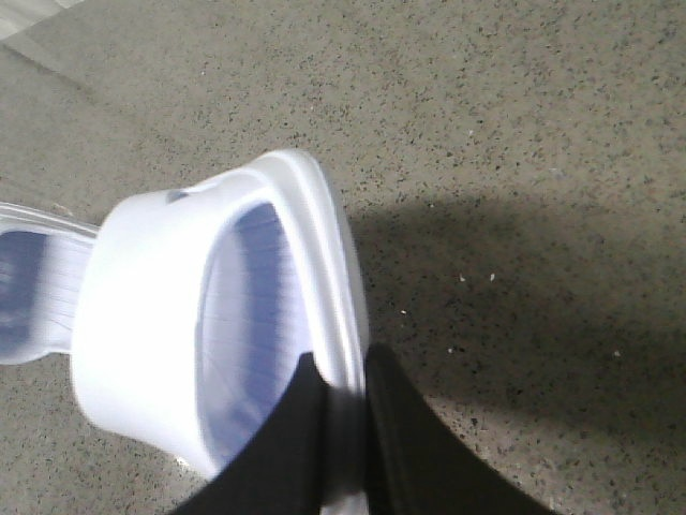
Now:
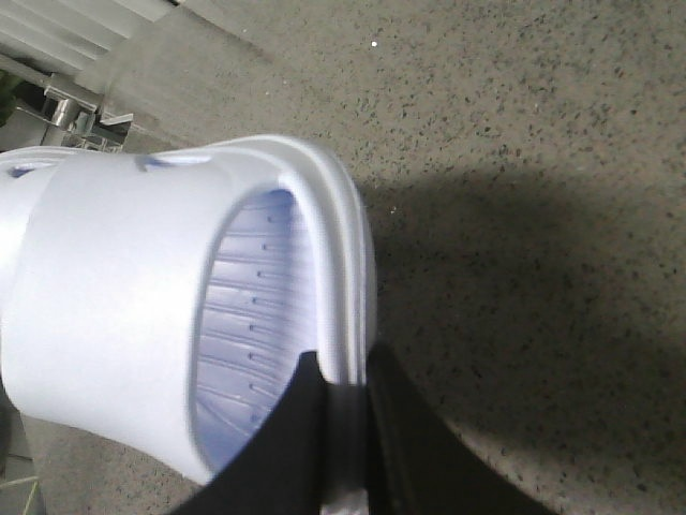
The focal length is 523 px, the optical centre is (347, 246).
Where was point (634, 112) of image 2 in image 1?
[361, 108]
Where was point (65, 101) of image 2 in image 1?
out of view
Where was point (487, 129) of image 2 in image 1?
[286, 124]
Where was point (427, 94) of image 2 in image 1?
[246, 106]
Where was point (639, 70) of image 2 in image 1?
[362, 86]
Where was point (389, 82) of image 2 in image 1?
[218, 99]
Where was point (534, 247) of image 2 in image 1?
hidden
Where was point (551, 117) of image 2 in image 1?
[321, 114]
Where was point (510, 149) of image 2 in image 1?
[301, 134]
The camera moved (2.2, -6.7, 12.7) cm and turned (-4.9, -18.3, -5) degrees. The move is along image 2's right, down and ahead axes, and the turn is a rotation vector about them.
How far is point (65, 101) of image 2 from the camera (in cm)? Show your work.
Match in image 1: out of view, so can't triangulate
Estimated depth ~ 95.9 cm
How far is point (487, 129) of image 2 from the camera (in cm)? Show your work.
Match in image 1: (286, 124)
Lens distortion: small
With the camera's turn undone = (286, 124) rotated by (4.9, 18.3, 5) degrees = (469, 75)
Shift in y = 75 - 129 = -54 px
Pixels from centre = 75 - 246 = -171 px
Depth = (focal length * move down - pixels from centre * move ahead) / shift = (523 * (-6.7) - (-171) * 12.7) / (-54) = (-3504.1 - (-2171.7)) / (-54) = -1332.4 / (-54) = 24.7 cm
